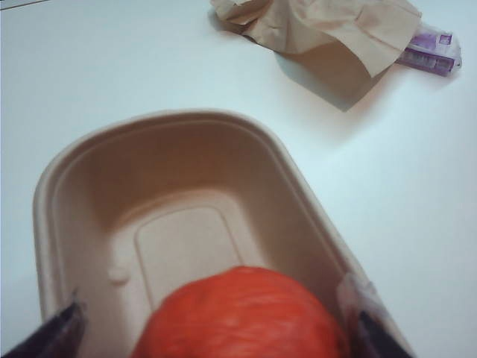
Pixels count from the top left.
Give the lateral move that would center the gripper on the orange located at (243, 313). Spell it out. Right by one centimetre
